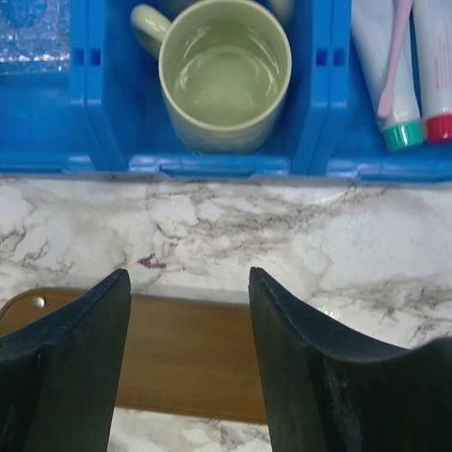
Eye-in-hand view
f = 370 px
The axial distance from the jaws to the blue bin at (x=88, y=113) is 5.1 inches.
In this image, the pale green mug at (x=224, y=56) sits on the gripper's right.
The lateral offset of the blue bin at (x=88, y=113) from the gripper fingertips is 2.7 inches to the left.
